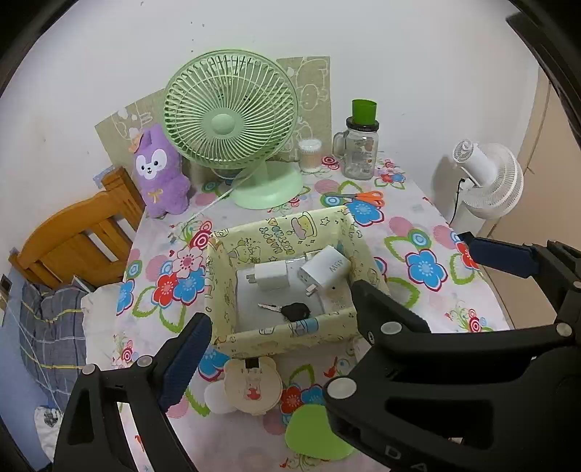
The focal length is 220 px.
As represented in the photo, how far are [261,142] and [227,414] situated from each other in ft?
1.30

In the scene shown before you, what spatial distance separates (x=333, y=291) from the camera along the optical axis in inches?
11.96

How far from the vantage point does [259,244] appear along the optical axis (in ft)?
1.05

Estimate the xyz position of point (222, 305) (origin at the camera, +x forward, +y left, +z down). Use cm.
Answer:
(25.9, 8.6, 6.3)

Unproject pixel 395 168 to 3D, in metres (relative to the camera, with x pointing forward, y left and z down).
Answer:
(0.522, -0.274, -0.229)

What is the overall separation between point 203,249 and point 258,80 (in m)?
0.32

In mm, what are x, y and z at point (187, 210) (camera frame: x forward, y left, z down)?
(494, 257, -107)

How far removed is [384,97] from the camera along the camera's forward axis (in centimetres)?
46.2

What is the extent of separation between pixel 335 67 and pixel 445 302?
1.812 feet

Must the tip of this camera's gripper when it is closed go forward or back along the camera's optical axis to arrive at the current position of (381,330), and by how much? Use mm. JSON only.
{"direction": "back", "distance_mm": 65}

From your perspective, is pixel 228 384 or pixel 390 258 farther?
pixel 390 258

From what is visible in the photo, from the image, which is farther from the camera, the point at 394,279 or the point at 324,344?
the point at 394,279

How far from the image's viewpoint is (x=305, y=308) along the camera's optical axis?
31.3 cm

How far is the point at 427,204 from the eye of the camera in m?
0.43

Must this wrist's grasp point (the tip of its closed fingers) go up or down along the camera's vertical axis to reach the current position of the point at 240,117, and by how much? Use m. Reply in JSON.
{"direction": "up", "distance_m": 0.227}

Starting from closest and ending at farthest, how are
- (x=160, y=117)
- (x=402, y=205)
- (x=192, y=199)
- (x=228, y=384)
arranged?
(x=228, y=384)
(x=160, y=117)
(x=402, y=205)
(x=192, y=199)

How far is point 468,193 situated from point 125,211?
1.10 meters

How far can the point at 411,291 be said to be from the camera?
31.7 centimetres

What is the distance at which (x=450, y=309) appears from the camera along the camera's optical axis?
0.944 ft

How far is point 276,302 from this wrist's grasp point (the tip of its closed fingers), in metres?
0.20

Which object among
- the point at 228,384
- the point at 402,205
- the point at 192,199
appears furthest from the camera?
the point at 192,199

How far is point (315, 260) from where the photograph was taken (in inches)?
11.84

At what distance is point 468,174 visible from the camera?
524 millimetres

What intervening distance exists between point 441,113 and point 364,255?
661 mm

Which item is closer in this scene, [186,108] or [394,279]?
[186,108]

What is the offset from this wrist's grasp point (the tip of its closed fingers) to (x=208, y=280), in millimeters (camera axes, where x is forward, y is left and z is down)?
(119, 100, -4)

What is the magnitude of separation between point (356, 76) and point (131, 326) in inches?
29.24
